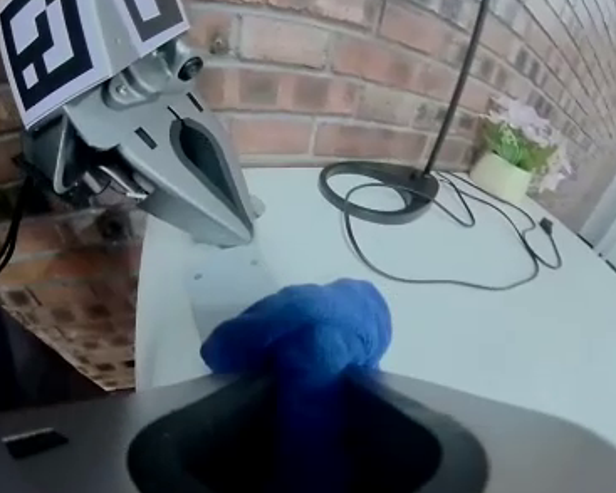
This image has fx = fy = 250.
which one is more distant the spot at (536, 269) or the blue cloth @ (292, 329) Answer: The spot at (536, 269)
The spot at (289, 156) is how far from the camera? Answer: Approx. 14.0in
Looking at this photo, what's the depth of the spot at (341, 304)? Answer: Approx. 4.5in
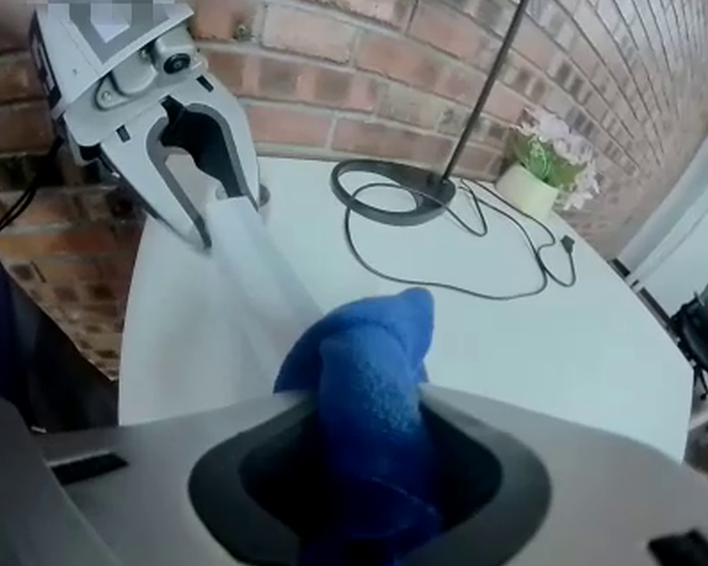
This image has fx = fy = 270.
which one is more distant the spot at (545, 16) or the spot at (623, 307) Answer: The spot at (623, 307)
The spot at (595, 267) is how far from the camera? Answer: Approx. 16.9in
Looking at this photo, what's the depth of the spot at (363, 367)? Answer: Approx. 3.4in
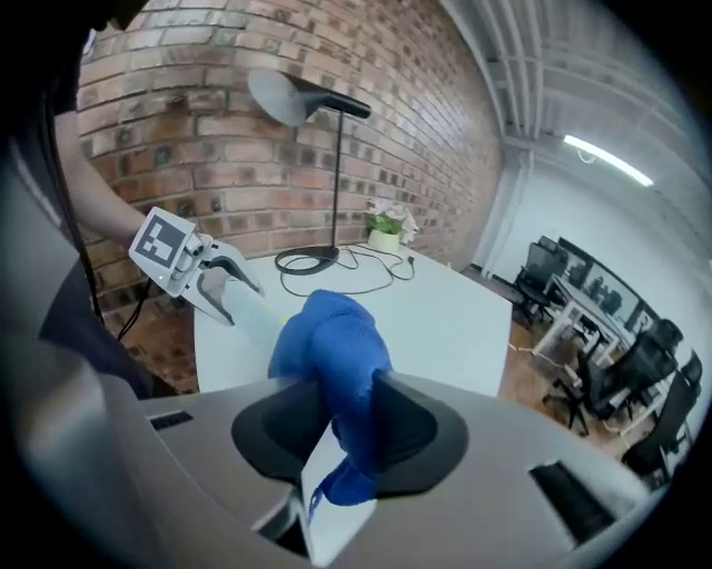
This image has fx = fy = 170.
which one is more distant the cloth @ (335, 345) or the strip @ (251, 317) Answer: The strip
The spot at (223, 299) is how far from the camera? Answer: Approx. 9.2in
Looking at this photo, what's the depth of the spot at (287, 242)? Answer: Approx. 19.6in
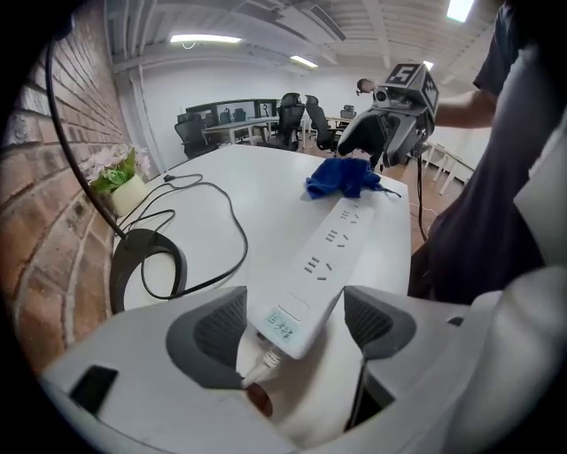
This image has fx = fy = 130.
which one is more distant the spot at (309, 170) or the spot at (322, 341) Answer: The spot at (309, 170)
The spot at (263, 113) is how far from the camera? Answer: Approx. 138.9in
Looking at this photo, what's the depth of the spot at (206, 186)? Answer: Approx. 11.8in
